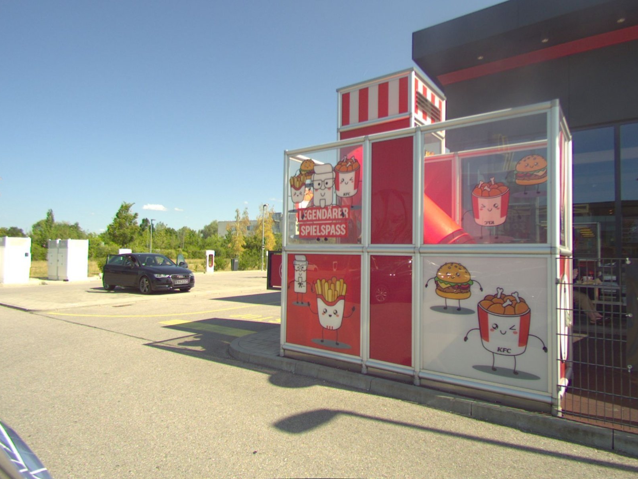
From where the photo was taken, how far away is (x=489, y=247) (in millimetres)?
3537

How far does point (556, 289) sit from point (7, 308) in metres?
12.4

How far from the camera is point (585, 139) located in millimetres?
4076

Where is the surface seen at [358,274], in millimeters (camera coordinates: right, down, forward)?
(438, 374, 4406)

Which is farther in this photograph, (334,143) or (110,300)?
(110,300)

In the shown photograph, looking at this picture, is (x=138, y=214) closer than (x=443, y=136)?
No

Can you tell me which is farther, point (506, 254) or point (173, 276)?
point (173, 276)

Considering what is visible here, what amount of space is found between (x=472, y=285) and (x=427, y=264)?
47 centimetres

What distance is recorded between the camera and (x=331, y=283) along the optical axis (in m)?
4.58

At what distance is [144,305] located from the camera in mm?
11090

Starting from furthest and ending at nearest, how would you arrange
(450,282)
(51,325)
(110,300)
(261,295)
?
(261,295) > (110,300) > (51,325) > (450,282)

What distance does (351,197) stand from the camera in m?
4.78

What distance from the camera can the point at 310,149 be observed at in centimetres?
484

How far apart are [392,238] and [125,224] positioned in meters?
36.5

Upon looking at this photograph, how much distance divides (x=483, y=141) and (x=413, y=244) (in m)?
1.28

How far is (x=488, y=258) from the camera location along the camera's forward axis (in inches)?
141

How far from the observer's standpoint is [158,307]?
10.6 meters

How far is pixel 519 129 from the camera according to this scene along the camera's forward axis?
348cm

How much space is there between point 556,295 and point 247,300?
9.76m

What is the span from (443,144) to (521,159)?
1106 millimetres

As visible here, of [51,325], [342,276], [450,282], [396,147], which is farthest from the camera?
[51,325]

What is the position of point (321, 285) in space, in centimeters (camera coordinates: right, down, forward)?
(4, 52, 465)

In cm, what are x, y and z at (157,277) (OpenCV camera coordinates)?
(-557, 127, 1378)
